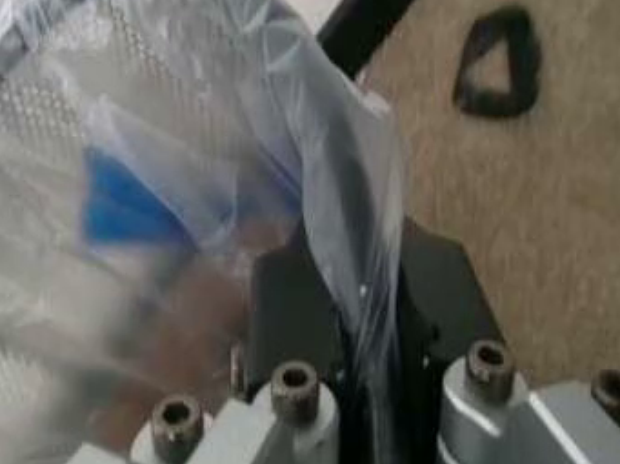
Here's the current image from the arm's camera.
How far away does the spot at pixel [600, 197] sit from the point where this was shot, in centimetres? 34.8 cm.
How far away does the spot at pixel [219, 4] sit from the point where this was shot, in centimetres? 13.3 cm.
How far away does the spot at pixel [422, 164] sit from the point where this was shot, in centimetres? 42.7 cm.
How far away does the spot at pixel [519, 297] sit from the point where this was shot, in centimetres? 36.7 cm.
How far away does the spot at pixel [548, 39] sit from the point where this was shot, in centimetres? 38.4 cm.
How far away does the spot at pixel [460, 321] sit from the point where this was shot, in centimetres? 10.6 cm.
